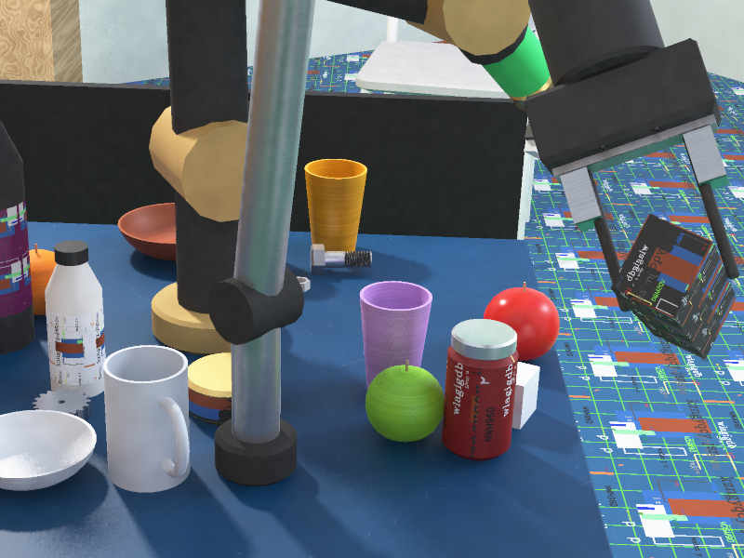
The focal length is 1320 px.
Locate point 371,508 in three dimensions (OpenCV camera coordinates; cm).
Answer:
(0.0, 18.7, 107.2)

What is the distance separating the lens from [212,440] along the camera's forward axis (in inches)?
45.76

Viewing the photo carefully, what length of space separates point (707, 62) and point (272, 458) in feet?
14.408

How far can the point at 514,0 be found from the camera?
1229 millimetres

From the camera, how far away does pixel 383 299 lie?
1258 mm

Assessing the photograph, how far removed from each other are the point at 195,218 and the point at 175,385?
10.61 inches

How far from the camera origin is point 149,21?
465.2cm

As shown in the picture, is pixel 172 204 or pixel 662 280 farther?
pixel 172 204

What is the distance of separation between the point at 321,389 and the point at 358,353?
3.37 inches

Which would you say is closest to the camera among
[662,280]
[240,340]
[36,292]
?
[662,280]

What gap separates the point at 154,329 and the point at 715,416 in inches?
60.56

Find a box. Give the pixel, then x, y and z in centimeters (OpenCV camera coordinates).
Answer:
[676, 285], at (16.3, 0.4, 70.5)

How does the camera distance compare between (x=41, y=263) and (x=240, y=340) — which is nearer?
(x=240, y=340)

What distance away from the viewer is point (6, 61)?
9.627 feet

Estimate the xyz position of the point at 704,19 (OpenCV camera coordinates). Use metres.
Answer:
(1.288, -1.003, 5.100)

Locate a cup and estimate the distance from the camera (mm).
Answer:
(335,202), 1527 mm

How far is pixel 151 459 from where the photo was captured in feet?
3.510

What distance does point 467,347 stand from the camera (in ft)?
3.626

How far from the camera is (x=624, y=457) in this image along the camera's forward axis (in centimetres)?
241.6
